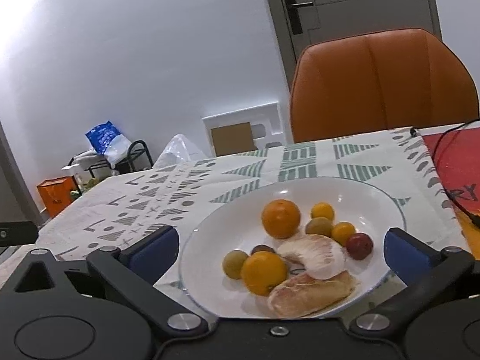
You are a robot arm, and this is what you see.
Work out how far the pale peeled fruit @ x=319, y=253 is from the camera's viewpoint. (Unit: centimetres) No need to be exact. 25 cm
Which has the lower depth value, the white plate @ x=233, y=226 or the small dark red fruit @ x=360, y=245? the small dark red fruit
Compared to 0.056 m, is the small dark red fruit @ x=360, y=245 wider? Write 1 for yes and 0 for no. 0
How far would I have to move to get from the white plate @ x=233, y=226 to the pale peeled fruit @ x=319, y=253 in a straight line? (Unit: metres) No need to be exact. 0.13 m
